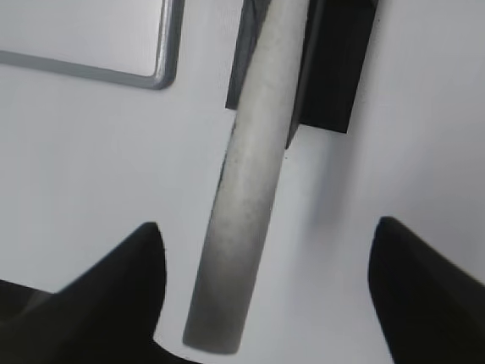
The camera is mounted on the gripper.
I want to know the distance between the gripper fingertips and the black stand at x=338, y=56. Around 160 millimetres
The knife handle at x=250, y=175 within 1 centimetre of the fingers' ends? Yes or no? No
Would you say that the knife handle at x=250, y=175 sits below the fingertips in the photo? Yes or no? No
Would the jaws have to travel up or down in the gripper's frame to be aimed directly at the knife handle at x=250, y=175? Up
